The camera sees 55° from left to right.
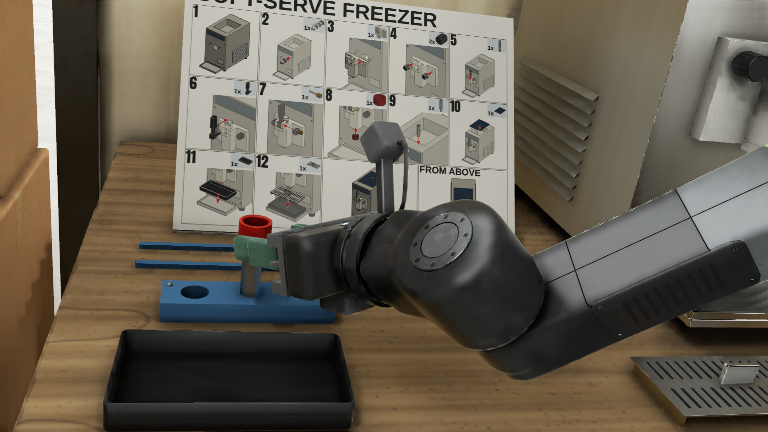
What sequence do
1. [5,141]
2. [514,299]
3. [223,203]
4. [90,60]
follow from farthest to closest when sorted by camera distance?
1. [5,141]
2. [90,60]
3. [223,203]
4. [514,299]

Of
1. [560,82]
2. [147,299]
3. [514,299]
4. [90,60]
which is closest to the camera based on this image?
[514,299]

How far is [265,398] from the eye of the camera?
572 millimetres

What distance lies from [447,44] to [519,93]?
7.67 inches

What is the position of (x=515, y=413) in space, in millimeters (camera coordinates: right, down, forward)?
(109, 164, 606)

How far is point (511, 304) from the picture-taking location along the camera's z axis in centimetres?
45.3

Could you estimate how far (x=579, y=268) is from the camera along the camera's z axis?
482mm

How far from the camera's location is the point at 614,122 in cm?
84.2

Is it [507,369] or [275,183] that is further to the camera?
[275,183]

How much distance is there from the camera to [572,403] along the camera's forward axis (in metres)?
0.63

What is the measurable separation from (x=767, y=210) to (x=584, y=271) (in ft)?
0.37

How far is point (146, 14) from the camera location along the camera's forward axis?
1.07 meters

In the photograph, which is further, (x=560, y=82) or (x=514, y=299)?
(x=560, y=82)

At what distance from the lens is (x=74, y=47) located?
1047 millimetres

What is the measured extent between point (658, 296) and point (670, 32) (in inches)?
15.60

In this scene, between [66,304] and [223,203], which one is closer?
[66,304]

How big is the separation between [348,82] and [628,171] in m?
0.35

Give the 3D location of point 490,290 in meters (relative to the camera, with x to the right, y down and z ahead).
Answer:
(0.064, 0.045, 0.441)

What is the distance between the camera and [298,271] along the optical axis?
525 mm

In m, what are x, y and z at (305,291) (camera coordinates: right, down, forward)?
(-0.056, 0.054, 0.523)

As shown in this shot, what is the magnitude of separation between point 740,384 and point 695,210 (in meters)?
0.29

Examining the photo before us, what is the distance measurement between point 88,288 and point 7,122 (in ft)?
2.37

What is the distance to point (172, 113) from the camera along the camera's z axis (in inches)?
44.62
